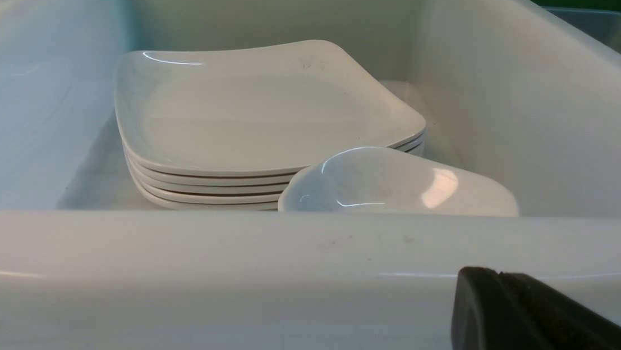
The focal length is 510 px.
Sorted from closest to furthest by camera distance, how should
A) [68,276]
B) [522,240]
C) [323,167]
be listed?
[68,276]
[522,240]
[323,167]

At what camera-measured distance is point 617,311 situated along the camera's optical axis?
0.142 meters

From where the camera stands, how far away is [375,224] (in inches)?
5.89

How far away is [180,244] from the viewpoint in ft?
0.440

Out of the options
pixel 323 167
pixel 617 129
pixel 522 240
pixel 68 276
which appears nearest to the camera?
pixel 68 276

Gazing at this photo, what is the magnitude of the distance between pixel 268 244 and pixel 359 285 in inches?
1.05

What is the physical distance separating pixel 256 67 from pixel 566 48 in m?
0.295

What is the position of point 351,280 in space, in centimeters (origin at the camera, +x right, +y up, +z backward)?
(1.1, -2.7, -13.2)

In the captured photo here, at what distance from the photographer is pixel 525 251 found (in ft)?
0.477

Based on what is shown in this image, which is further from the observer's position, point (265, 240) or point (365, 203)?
point (365, 203)

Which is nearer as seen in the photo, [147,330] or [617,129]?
[147,330]

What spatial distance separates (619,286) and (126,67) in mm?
429

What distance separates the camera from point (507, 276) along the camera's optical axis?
11.0 centimetres

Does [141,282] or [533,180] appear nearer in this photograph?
[141,282]

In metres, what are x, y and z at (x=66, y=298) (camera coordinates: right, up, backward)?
(-0.061, -0.031, -0.126)

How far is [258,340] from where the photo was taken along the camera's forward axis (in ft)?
0.445

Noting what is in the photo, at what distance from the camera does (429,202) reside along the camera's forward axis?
31.5 centimetres

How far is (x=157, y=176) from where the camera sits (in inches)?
13.16

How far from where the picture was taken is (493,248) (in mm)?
146

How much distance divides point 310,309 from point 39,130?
311 mm

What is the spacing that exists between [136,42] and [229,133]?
0.826ft

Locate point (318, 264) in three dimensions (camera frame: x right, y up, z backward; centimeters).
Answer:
(0.2, -2.3, -13.3)

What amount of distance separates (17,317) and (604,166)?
28.4cm
